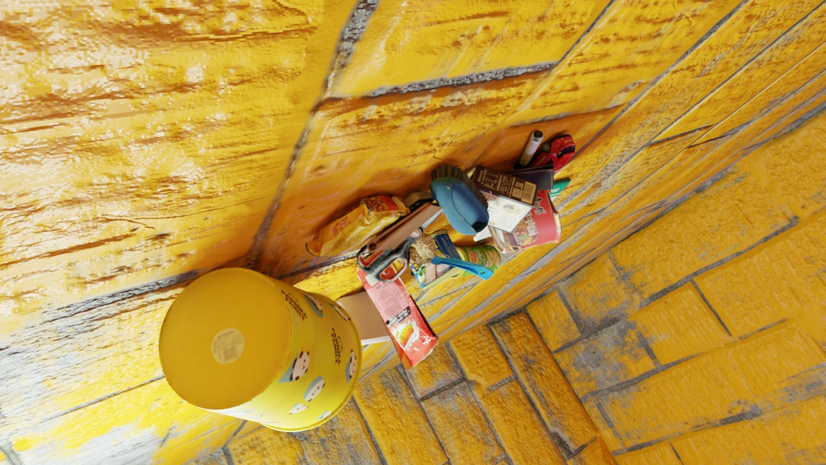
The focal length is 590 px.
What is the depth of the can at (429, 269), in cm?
118.0
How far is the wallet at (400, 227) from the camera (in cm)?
89.0
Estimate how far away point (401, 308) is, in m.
1.040
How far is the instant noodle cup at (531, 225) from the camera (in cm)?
111.3
